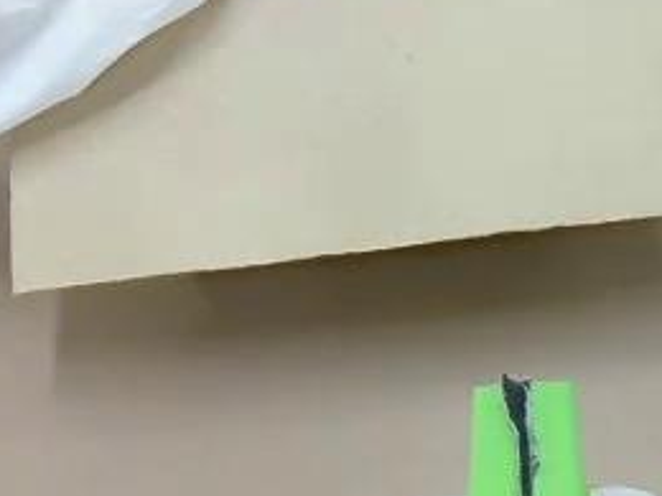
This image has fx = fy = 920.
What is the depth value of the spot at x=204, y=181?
Approx. 359 mm
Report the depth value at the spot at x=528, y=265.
Approx. 406 mm
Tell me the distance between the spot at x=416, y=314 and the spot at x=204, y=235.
Approx. 106 mm
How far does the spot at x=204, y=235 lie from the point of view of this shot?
Approx. 354 mm
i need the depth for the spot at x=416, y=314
Approx. 405 mm
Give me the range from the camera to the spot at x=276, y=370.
Approx. 403 mm
